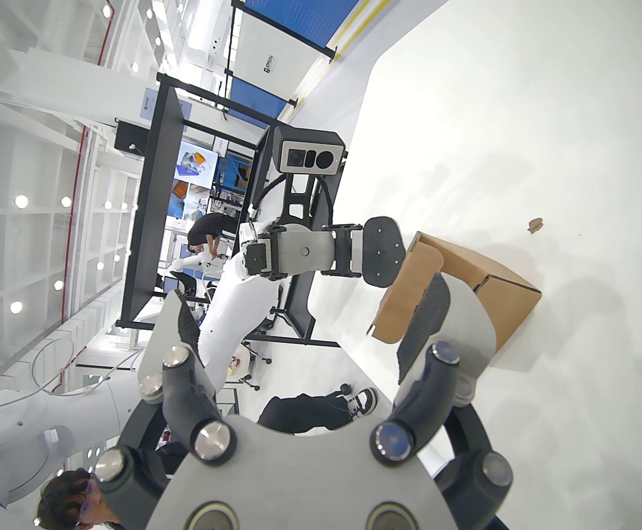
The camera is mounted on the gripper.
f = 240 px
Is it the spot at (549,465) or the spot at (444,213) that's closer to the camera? That's the spot at (549,465).
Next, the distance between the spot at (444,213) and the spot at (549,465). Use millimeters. approx 255 mm
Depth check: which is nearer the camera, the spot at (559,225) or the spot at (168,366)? The spot at (168,366), by the look of it.
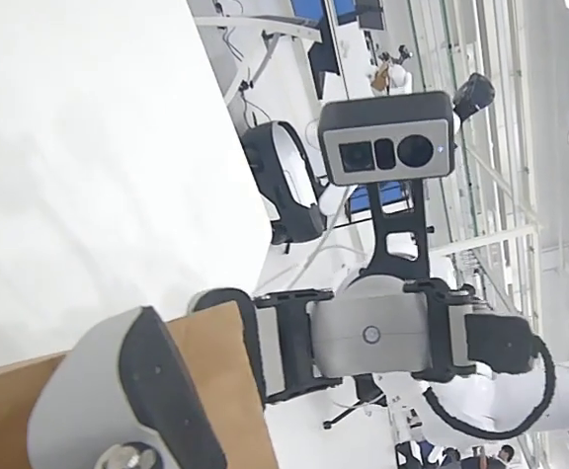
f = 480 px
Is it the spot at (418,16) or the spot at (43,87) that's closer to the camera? That's the spot at (43,87).
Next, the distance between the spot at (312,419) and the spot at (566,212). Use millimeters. approx 5040 mm
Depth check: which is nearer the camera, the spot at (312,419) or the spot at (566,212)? The spot at (312,419), by the look of it.
